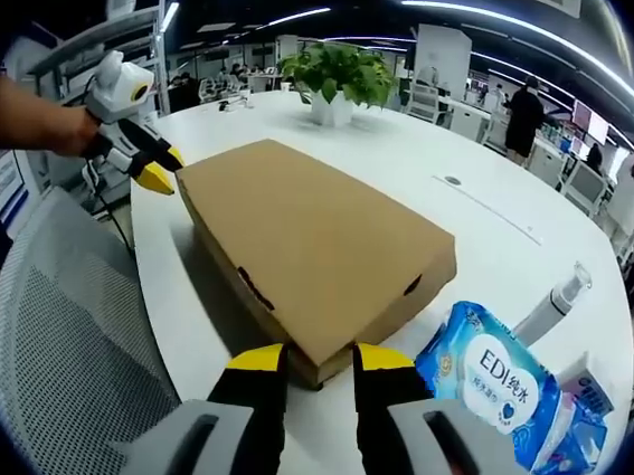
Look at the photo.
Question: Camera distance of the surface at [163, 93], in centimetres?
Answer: Approximately 145.3 cm.

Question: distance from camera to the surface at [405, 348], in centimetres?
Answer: Approximately 19.5 cm.

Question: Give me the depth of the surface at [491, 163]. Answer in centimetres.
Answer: Approximately 62.0 cm.

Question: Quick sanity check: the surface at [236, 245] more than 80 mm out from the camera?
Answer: Yes.

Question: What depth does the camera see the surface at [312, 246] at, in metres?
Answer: Approximately 0.163 m.

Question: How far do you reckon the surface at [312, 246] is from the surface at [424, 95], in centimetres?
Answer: Approximately 352.3 cm.

